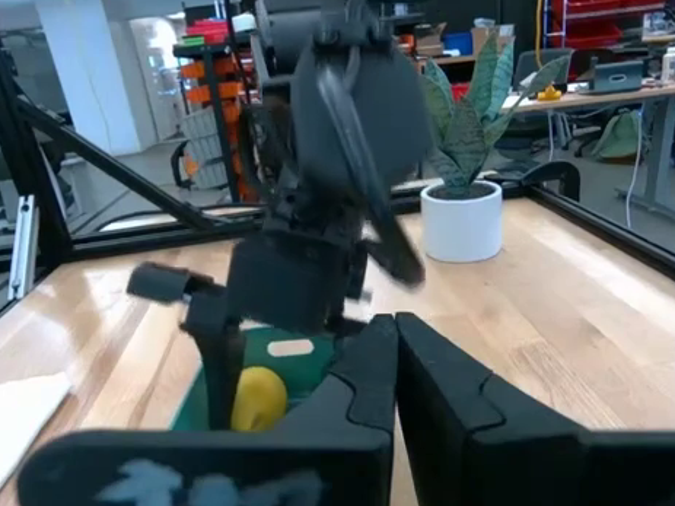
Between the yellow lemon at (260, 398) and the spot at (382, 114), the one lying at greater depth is the yellow lemon at (260, 398).
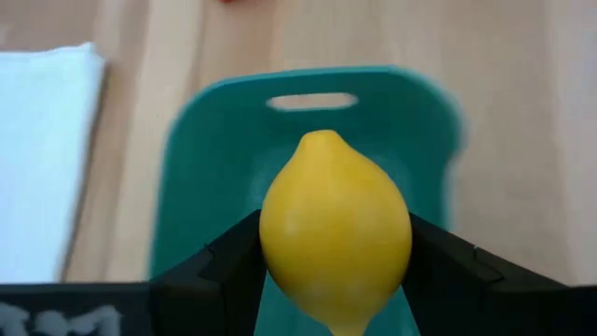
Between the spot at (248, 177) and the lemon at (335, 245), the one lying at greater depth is the spot at (248, 177).
